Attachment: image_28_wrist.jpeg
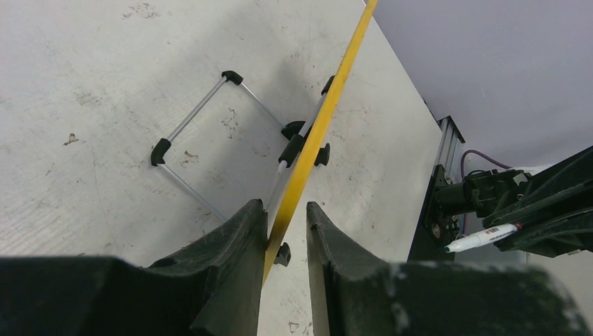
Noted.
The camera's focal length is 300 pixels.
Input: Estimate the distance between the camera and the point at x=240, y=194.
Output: 32.4 cm
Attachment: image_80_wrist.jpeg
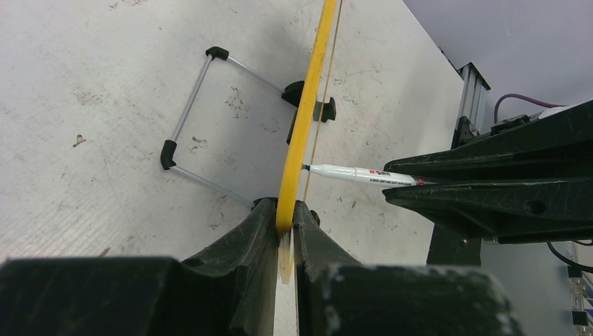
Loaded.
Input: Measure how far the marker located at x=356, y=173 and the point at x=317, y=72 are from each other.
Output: 8.1 cm
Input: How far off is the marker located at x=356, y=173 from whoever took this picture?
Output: 18.4 cm
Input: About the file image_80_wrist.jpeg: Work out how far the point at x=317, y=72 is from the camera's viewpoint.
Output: 12.0 cm
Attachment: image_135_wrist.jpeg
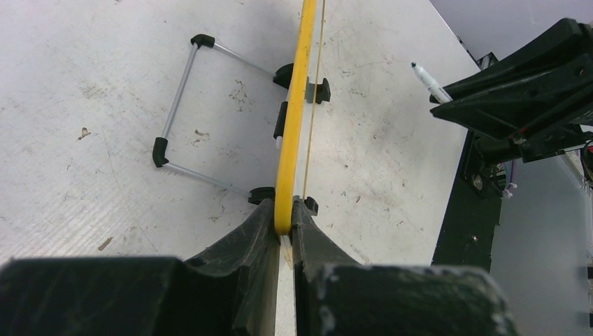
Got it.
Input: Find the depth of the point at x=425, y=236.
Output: 43.9 cm
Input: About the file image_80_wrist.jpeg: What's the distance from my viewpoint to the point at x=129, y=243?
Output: 23.7 cm
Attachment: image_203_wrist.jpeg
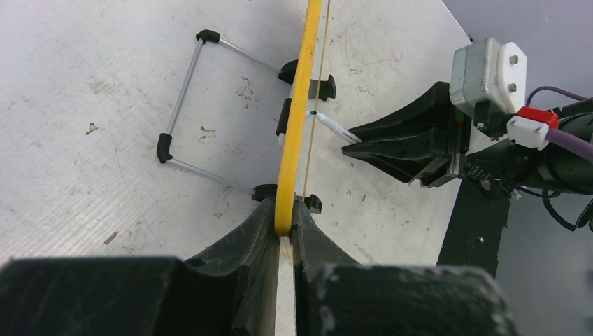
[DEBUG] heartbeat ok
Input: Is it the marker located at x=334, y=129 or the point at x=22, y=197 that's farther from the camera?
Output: The marker located at x=334, y=129
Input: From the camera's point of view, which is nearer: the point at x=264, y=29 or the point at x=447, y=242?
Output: The point at x=264, y=29
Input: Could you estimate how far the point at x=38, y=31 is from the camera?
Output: 24.9 cm
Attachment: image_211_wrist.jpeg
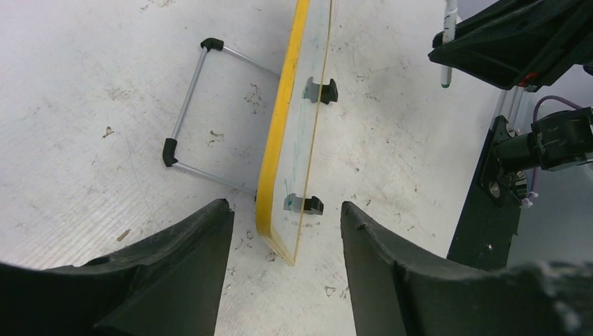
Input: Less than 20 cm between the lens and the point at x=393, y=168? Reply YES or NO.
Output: NO
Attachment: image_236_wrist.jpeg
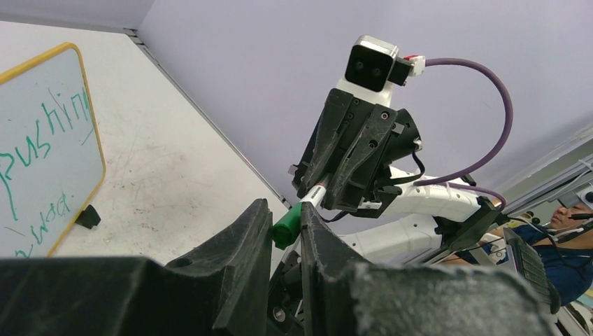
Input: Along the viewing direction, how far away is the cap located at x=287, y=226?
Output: 13.6 cm
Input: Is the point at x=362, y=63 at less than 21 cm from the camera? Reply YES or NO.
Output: NO
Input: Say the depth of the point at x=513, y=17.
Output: 63.1 cm
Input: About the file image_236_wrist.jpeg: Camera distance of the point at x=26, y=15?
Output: 60.8 cm
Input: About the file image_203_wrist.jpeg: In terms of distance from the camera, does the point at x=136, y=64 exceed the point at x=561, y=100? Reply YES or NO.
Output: NO
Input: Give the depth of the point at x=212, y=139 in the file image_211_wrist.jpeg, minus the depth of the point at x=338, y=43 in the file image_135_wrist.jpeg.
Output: -13.3 cm
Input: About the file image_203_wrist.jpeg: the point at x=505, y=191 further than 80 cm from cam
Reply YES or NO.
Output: NO
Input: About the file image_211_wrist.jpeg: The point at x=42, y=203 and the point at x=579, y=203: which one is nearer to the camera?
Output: The point at x=42, y=203
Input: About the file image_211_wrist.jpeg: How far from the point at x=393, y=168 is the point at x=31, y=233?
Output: 39.9 cm
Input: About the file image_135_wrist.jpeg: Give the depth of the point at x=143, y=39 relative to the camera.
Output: 29.4 cm
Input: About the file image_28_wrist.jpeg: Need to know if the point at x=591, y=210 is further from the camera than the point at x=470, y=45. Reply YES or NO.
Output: NO
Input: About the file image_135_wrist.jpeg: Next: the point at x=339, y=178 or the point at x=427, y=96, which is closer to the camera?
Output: The point at x=339, y=178
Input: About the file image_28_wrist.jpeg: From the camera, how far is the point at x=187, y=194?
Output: 28.5 cm
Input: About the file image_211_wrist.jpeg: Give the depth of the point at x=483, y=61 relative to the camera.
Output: 27.9 cm
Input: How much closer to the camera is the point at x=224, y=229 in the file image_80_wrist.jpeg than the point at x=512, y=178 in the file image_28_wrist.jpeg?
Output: 21.9 cm
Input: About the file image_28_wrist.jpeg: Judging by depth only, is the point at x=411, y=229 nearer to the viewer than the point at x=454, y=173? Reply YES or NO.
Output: YES
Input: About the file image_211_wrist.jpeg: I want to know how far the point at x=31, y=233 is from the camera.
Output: 22.7 cm
